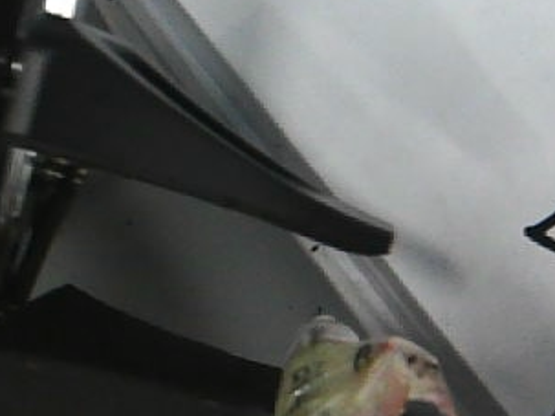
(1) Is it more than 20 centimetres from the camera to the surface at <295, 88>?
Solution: yes
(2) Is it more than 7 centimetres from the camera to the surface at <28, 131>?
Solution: yes
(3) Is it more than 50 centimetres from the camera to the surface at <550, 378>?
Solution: no
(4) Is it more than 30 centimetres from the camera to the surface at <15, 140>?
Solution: no
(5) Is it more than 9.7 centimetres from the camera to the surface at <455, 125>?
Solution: yes
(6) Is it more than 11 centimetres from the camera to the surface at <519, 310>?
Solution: yes
